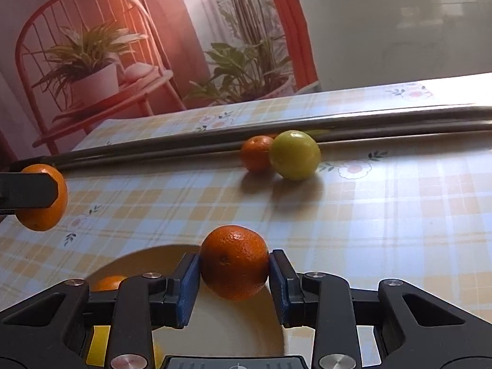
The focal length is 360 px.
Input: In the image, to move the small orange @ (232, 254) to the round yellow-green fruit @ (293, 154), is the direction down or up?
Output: up
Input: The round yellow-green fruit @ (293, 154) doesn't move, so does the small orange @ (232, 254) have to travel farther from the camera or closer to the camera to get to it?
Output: farther
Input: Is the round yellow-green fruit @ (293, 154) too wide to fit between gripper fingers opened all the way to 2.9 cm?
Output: yes
